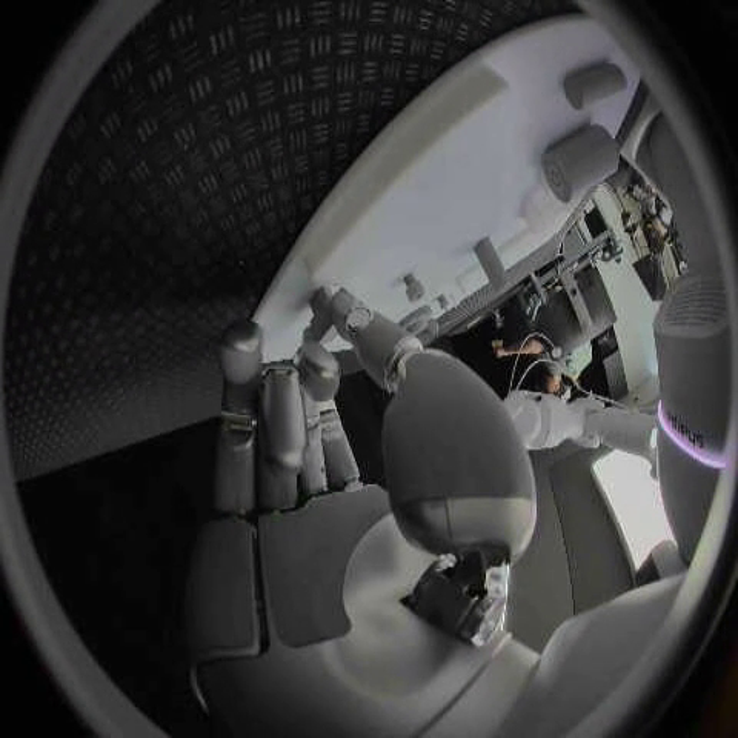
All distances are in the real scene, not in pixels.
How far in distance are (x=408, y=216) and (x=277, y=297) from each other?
7.5 cm

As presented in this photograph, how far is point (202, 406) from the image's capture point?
0.197m

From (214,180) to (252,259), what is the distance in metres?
0.038

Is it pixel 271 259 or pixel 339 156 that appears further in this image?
pixel 271 259

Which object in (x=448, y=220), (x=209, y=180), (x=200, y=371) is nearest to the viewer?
(x=209, y=180)

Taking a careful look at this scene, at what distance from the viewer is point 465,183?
76 mm

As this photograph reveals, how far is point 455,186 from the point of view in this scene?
76 millimetres

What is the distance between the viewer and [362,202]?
0.070 metres

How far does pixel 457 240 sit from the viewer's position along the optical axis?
0.122m

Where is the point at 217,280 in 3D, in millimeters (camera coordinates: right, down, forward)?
(-69, -33, 81)

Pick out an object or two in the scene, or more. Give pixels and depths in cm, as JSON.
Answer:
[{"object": "board", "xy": [446, 185], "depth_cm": 7.3}]

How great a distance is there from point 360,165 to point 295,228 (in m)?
0.036

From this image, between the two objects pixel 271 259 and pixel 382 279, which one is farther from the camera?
pixel 382 279

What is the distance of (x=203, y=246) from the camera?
0.207 feet

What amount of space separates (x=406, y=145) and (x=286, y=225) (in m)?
0.055

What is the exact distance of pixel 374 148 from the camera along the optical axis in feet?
0.200

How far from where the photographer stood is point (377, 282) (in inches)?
4.95

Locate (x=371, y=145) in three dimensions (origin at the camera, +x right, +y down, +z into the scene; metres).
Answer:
(0.003, -0.068, 0.062)
